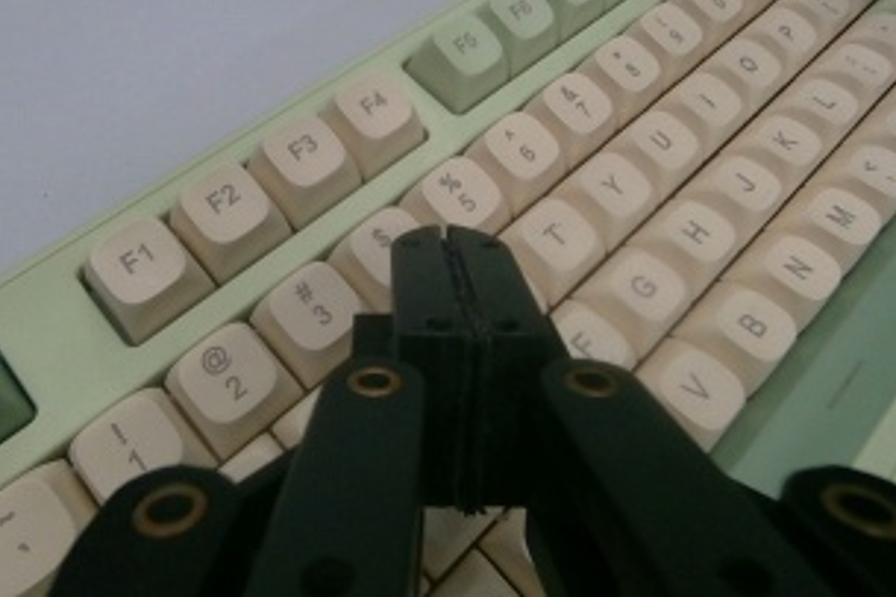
The 3D distance between the keyboard at (x=694, y=107) and the key at (x=145, y=274) comes to 12.7 cm.
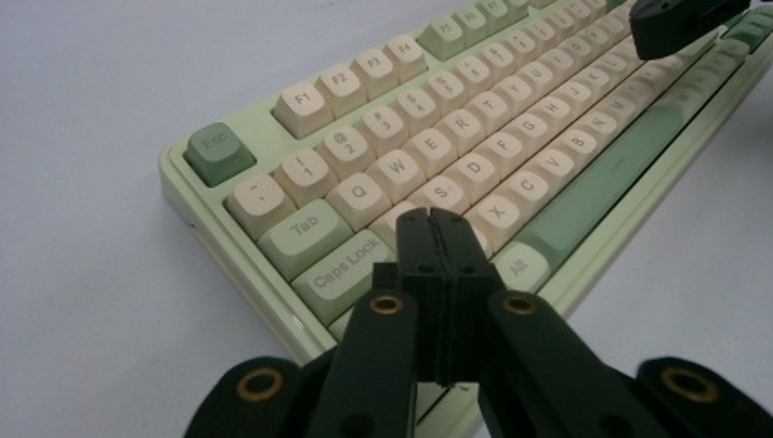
The 3D distance between the keyboard at (x=504, y=119) and the key at (x=312, y=230) comes to 10.0 cm.
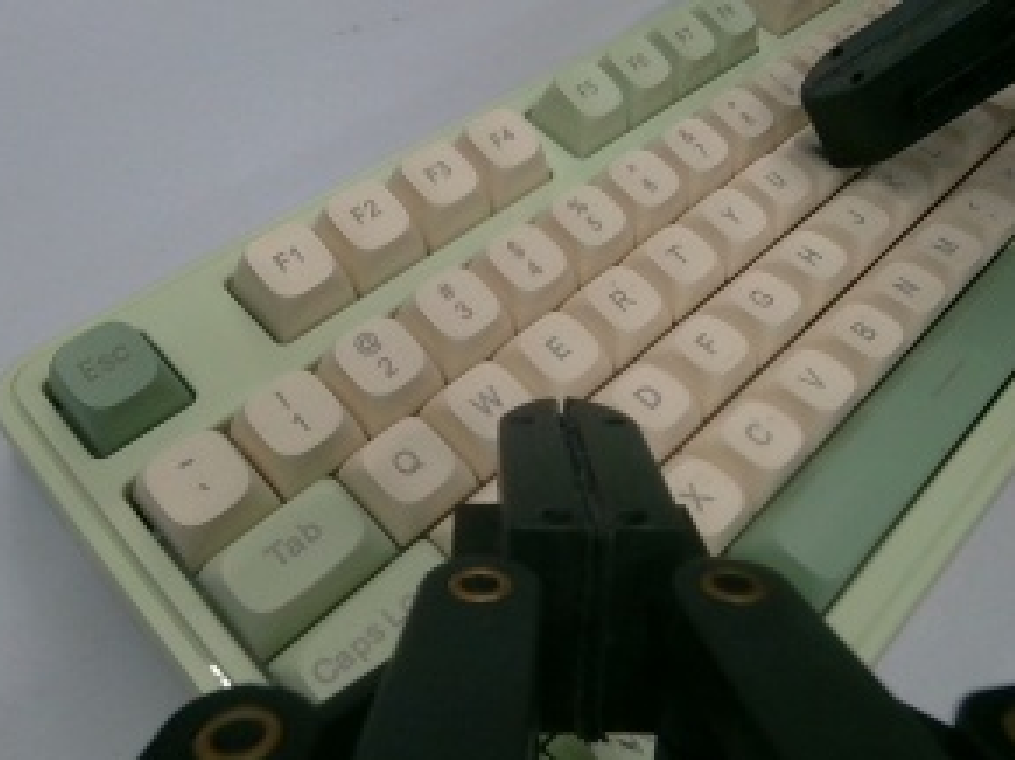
The 3D distance between the keyboard at (x=838, y=323) and the key at (x=204, y=499) comes to 12.7 cm.
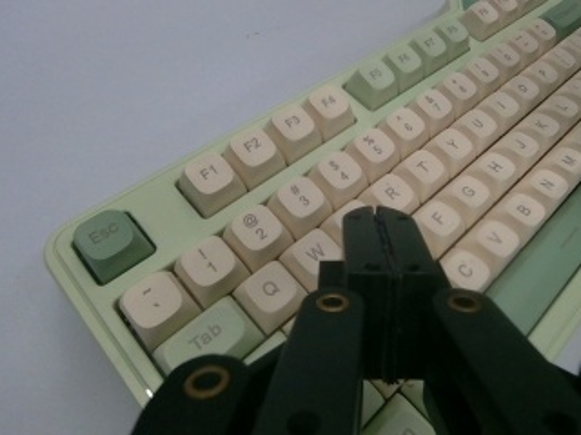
The 3D distance between the keyboard at (x=462, y=131) and the key at (x=211, y=269) comes to 11.8 cm.
